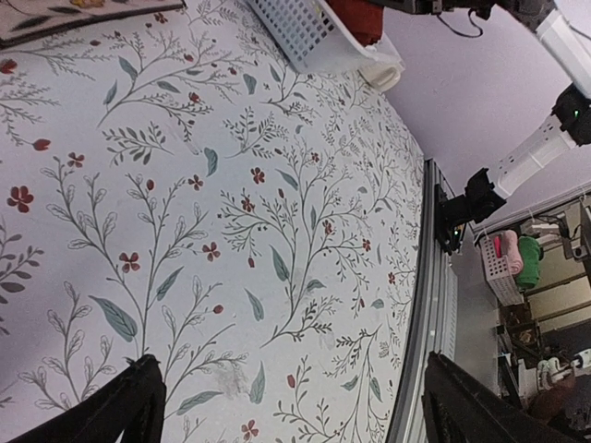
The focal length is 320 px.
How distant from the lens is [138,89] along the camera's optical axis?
0.221m

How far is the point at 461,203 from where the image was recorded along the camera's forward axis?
606 mm

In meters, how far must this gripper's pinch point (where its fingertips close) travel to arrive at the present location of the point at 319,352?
0.179

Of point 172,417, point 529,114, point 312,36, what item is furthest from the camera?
point 529,114

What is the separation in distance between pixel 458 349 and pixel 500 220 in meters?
0.529

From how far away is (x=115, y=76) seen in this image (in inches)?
8.16

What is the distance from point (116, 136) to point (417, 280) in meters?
0.435

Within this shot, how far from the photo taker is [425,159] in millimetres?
800

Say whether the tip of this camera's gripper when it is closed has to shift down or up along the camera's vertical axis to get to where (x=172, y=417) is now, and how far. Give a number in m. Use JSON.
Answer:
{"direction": "down", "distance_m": 0.069}

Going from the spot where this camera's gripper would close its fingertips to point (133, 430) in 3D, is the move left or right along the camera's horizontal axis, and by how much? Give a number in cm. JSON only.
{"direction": "left", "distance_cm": 5.1}

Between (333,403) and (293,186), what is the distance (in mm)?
211

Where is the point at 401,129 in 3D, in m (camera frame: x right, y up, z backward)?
(0.249, 0.201, -0.679)

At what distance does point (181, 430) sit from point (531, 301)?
4.899 m

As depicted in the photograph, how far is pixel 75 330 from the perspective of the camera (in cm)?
13.6

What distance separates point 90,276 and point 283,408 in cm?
16.6

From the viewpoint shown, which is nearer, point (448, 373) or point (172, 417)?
point (448, 373)

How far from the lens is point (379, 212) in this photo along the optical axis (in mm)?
431

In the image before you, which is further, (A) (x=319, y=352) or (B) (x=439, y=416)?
(A) (x=319, y=352)

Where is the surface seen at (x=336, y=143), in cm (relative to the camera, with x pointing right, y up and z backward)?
(5.9, 10.0, -41.8)

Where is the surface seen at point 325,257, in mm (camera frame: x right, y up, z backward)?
(32, -41, -311)

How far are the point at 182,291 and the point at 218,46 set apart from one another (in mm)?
268

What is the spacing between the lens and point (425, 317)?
42.6cm

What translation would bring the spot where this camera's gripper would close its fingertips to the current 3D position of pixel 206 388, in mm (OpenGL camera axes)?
(-56, -58, -84)

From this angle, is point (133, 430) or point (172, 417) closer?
point (133, 430)

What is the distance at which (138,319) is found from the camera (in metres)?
0.165

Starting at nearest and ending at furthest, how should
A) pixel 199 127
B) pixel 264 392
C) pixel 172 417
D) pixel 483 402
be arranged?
pixel 483 402, pixel 172 417, pixel 264 392, pixel 199 127

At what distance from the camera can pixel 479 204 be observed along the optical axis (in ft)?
1.846
